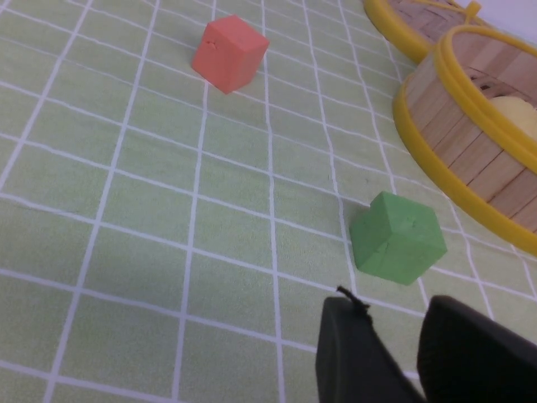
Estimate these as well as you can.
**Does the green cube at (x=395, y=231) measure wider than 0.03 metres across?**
yes

